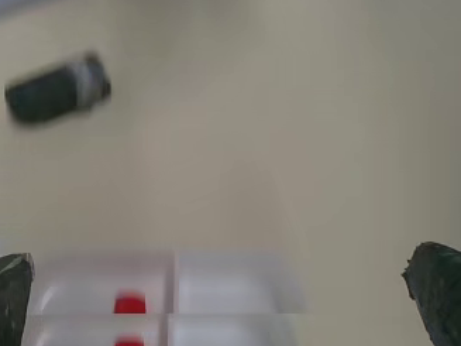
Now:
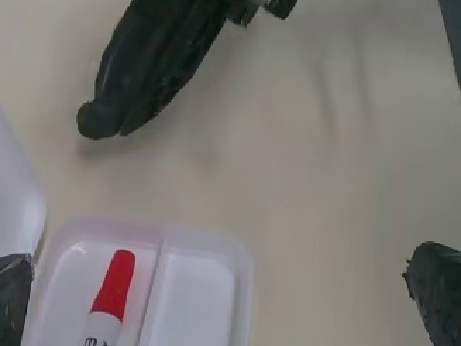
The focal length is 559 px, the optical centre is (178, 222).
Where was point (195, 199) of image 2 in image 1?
[206, 229]
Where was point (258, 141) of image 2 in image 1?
[272, 132]
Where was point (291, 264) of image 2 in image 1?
[347, 304]
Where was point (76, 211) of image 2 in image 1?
[52, 270]
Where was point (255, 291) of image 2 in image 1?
out of view
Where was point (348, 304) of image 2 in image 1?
out of view
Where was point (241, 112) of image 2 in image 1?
[242, 93]
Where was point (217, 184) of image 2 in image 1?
[231, 201]
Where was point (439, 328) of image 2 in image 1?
on the gripper
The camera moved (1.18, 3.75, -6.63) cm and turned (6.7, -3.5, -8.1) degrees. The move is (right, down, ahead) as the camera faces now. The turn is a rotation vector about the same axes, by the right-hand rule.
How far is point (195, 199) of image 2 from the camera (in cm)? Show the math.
In image 1: (206, 229)
Lens distortion: small
Without the rotation = (206, 229) rotated by (-6.7, 3.5, 8.1) degrees = (235, 301)
Parallax in y = 301 - 199 = 102 px
Pixels from centre = 301 - 222 = 79 px
Depth = (focal length × move down - pixels from centre × move ahead) / parallax = (559 × 3.75 - 79 × (-6.63)) / 102 = (2096.25 - (-523.77)) / 102 = 2620.02 / 102 = 25.7 cm
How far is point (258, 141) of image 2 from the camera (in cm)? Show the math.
In image 1: (272, 132)
Lens distortion: small
Without the rotation = (272, 132) rotated by (-6.7, 3.5, 8.1) degrees = (313, 214)
Parallax in y = 214 - 141 = 73 px
Pixels from centre = 214 - 222 = -8 px
Depth = (focal length × move down - pixels from centre × move ahead) / parallax = (559 × 3.75 - (-8) × (-6.63)) / 73 = (2096.25 - 53.04) / 73 = 2043.21 / 73 = 28.0 cm
